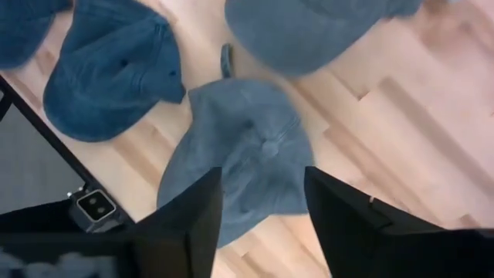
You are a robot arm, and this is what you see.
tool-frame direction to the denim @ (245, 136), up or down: Down.
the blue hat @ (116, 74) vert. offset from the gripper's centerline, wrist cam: 0.8 inches up.
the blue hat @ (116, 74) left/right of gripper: Left.
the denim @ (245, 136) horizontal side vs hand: Left.
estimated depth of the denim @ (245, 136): 11.3 inches.
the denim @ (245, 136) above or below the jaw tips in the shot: Above.
